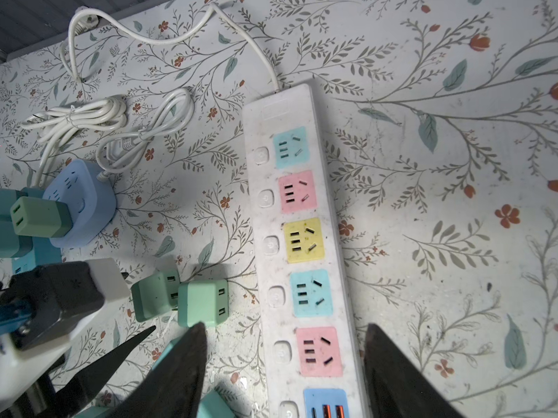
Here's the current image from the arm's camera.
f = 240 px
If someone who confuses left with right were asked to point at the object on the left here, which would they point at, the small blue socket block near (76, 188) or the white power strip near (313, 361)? the white power strip
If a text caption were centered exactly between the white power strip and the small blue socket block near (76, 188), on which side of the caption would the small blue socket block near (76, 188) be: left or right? left
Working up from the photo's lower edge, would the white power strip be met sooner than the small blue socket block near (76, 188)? yes
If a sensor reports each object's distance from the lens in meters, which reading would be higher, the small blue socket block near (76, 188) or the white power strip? the small blue socket block
